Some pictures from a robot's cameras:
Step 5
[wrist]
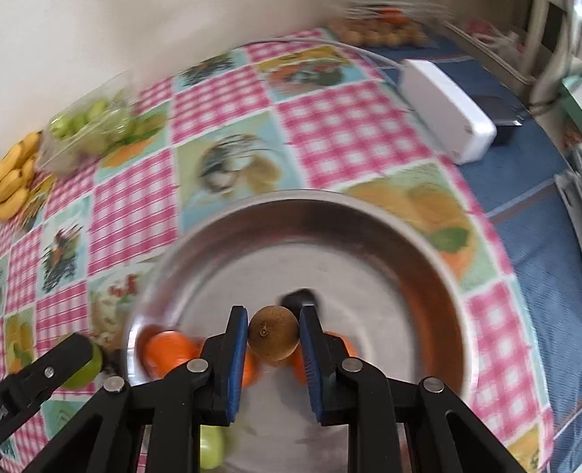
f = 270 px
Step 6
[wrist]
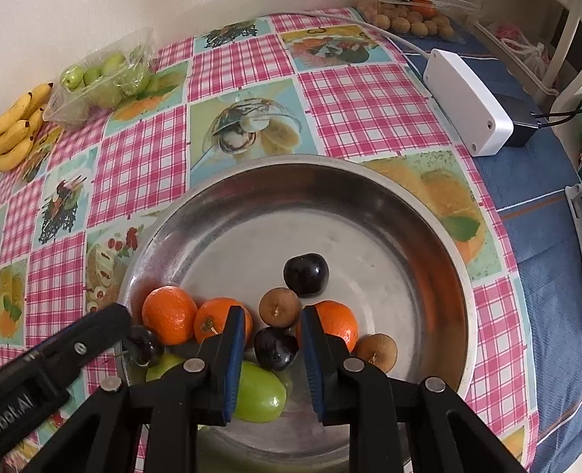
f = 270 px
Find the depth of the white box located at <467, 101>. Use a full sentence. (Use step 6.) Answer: The camera's distance to the white box located at <467, 101> comes out to 18.8cm.
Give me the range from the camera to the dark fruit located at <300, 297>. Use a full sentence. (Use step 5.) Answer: The dark fruit located at <300, 297> is at a depth of 16.5cm.
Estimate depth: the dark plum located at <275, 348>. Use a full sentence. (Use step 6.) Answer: The z-distance from the camera to the dark plum located at <275, 348> is 14.9cm.
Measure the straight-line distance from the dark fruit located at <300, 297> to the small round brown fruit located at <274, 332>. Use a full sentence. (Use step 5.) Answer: The distance separating the dark fruit located at <300, 297> and the small round brown fruit located at <274, 332> is roughly 4.6cm.
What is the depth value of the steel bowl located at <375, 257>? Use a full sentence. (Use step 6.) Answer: The depth at the steel bowl located at <375, 257> is 18.3cm.
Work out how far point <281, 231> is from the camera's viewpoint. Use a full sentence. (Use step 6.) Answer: The camera is separated from point <281, 231> by 19.8cm.
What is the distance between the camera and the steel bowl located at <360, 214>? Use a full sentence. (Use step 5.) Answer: From the lens, the steel bowl located at <360, 214> is about 17.6cm away.
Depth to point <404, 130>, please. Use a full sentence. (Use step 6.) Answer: Point <404, 130> appears at a camera distance of 22.2cm.
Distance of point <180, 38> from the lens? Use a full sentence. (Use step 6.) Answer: Along the camera's viewing axis, point <180, 38> is 33.3cm out.
